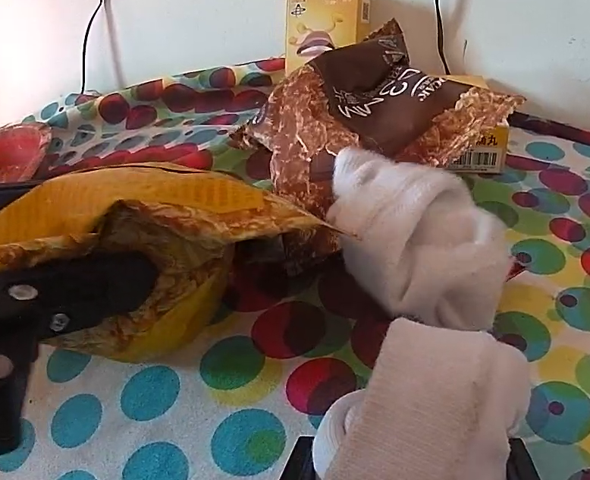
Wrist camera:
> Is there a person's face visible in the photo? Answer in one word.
No
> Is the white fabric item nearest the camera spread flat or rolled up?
Rolled up
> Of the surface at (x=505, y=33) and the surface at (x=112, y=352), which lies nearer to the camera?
the surface at (x=112, y=352)
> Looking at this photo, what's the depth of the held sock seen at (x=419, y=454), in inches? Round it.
3 inches
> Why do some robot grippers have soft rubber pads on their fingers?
Soft rubber pads add grip and help avoid damaging the objects being held.
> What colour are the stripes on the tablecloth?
It has dots, not stripes
